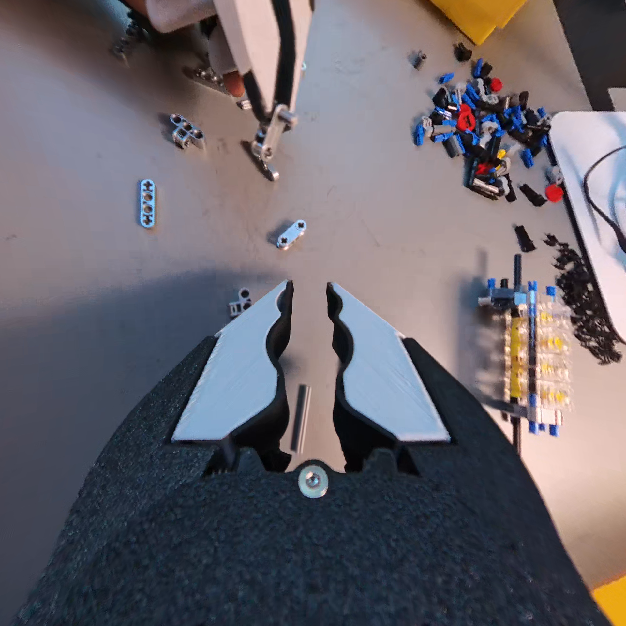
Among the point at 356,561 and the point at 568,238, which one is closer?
the point at 356,561

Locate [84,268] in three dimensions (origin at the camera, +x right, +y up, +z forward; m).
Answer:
(-0.132, 0.026, 0.152)

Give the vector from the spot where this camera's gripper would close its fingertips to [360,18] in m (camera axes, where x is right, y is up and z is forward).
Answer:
(0.040, 0.235, 0.069)

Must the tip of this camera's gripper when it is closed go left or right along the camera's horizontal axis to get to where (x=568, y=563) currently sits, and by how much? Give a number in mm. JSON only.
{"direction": "right", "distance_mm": 44}

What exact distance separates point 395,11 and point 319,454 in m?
0.367

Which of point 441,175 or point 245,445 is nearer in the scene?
point 245,445

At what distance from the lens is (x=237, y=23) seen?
0.319 ft

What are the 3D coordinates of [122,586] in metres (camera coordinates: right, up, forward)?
(-0.029, -0.041, 0.040)

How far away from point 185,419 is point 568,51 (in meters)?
0.466

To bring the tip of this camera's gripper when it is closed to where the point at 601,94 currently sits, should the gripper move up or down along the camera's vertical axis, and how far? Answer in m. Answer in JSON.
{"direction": "up", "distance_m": 0.211}

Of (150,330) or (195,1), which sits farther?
(150,330)

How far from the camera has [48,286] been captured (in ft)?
0.483

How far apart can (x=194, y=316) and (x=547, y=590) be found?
0.167 m

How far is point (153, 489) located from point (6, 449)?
0.487 ft

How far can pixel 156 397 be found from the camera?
2.87 inches

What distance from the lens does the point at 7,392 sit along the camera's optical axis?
0.446 ft

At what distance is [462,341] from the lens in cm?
19.5

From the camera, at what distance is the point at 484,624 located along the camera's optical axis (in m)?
0.037

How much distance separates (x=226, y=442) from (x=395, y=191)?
8.12 inches

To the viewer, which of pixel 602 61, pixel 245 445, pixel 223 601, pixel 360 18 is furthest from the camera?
pixel 602 61

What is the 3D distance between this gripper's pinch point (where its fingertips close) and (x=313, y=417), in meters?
0.081

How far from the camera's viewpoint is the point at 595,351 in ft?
0.704

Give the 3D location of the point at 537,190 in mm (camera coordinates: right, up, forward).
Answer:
(199, 108, 233)

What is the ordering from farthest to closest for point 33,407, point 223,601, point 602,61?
point 602,61 → point 33,407 → point 223,601

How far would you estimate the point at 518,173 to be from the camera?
0.232 metres

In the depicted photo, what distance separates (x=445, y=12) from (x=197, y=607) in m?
0.396

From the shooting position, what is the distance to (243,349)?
90 millimetres
